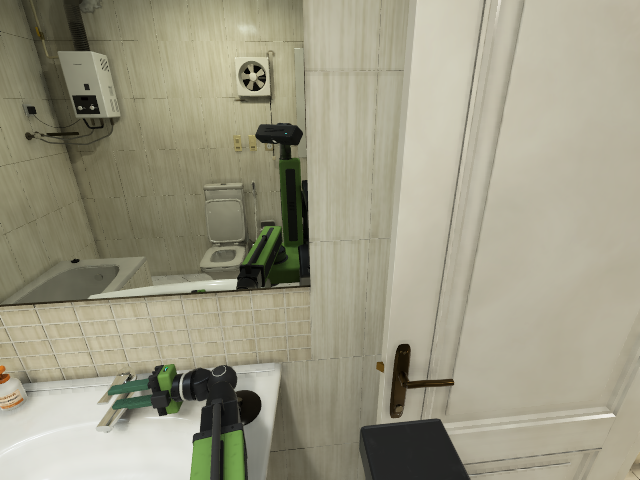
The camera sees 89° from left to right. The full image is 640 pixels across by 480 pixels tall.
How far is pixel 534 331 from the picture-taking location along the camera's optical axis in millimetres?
832

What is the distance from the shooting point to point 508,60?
58.3cm

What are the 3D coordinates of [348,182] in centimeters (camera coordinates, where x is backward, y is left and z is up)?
(-84.1, -7.4, 15.0)

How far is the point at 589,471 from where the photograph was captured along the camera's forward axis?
42.85 inches

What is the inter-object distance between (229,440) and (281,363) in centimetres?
43.4

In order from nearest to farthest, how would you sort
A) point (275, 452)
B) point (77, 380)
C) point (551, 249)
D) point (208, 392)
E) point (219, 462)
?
point (219, 462) < point (551, 249) < point (208, 392) < point (77, 380) < point (275, 452)

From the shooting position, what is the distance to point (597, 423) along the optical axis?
998 mm

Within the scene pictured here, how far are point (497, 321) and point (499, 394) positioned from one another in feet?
0.86

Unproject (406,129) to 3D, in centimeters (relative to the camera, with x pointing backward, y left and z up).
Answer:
(-60.0, -16.1, 20.5)

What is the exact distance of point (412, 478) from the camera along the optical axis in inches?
14.00

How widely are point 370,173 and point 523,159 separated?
33.6 centimetres

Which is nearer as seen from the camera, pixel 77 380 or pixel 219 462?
pixel 219 462

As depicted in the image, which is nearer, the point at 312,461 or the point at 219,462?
the point at 219,462

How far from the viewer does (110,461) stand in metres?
0.85

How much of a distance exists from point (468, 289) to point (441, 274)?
0.10 metres

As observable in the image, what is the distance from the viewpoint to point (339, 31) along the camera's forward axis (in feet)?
2.33

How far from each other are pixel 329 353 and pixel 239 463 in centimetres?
50.8

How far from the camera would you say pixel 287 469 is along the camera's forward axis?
4.103ft

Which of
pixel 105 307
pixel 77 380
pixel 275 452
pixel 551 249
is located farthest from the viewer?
pixel 275 452

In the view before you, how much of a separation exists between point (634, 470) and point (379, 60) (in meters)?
2.17

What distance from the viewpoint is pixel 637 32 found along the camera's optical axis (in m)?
0.58

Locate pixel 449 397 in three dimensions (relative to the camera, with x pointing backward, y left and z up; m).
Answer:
(-0.894, -0.359, -0.436)
